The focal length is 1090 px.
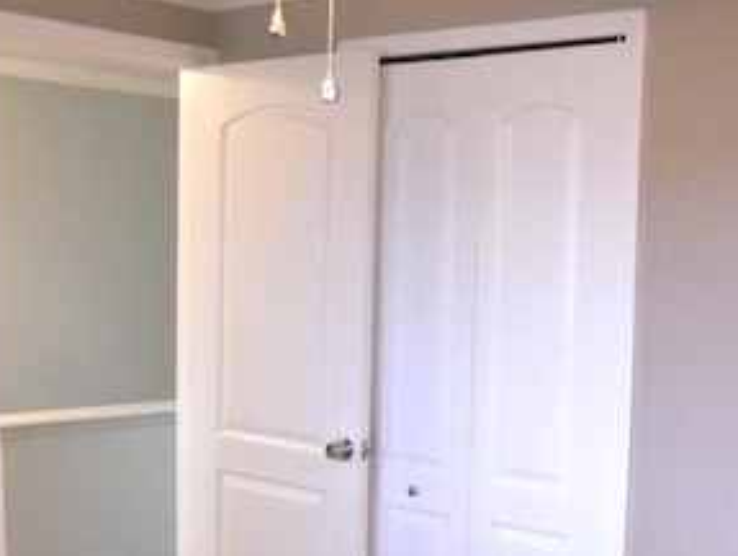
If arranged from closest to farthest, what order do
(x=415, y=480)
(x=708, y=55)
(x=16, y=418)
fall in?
(x=708, y=55) < (x=415, y=480) < (x=16, y=418)

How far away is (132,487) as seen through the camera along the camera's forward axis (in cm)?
481

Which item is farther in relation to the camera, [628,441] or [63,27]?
[63,27]

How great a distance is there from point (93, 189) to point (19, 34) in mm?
1622

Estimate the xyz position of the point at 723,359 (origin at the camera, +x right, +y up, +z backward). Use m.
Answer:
(0.89, -0.20, -2.69)

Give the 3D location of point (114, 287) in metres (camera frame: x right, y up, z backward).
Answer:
(-1.15, -0.05, -5.03)

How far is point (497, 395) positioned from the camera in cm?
311

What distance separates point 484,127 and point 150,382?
2.55m

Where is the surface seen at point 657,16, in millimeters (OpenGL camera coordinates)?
(740, 662, -2853)

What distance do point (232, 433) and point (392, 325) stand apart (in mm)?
705

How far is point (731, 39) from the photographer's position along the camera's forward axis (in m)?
2.72

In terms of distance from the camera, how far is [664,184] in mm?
2815

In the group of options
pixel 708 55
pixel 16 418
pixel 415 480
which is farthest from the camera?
pixel 16 418

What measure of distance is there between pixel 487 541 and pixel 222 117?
5.33 feet

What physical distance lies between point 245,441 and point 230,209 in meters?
0.76

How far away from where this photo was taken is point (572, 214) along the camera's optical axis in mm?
2983

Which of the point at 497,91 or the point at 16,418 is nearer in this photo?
the point at 497,91

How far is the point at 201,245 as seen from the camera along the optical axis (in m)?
3.73

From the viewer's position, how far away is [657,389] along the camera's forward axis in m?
2.80

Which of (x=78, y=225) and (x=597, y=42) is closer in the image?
(x=597, y=42)

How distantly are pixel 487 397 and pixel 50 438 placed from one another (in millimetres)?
2188

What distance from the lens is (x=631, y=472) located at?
284 cm

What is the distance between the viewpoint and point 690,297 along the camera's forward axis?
9.04 feet
